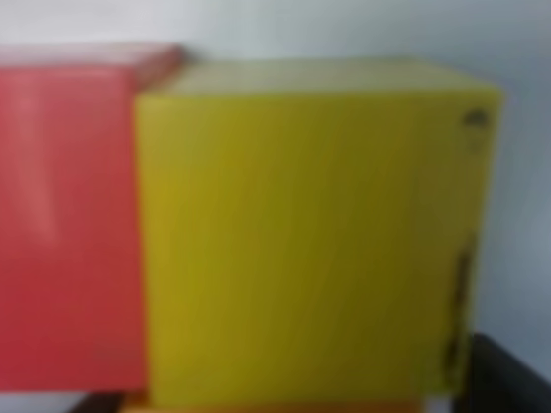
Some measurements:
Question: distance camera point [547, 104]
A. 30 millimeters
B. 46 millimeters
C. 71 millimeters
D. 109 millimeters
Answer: D

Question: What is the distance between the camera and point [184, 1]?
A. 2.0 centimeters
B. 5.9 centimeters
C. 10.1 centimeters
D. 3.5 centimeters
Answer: C

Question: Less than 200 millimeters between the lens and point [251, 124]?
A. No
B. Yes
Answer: B

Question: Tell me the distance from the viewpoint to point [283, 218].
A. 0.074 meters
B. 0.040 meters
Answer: A

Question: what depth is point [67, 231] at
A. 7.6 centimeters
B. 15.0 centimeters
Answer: A

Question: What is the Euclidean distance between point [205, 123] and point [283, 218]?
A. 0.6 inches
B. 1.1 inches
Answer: A

